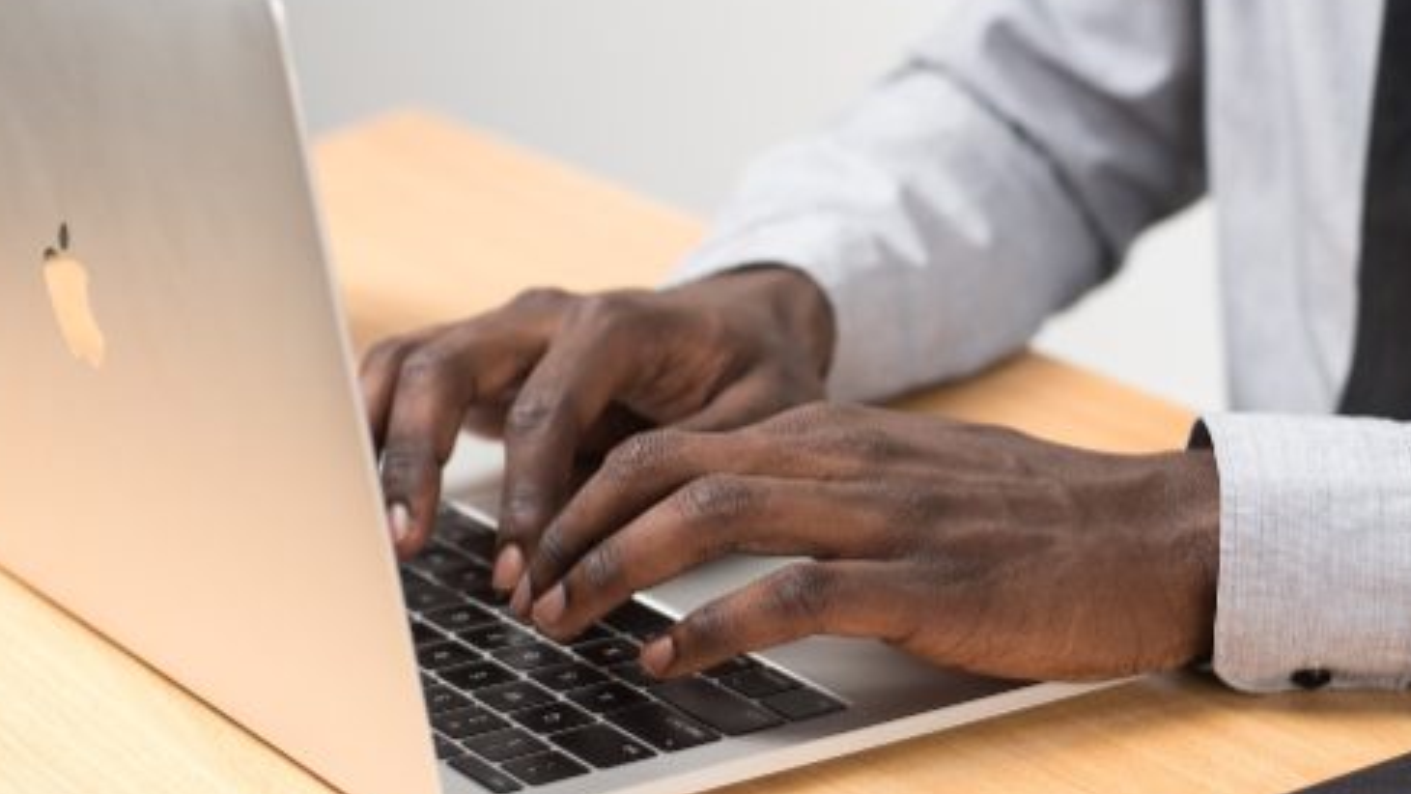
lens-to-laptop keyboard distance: 1.082m
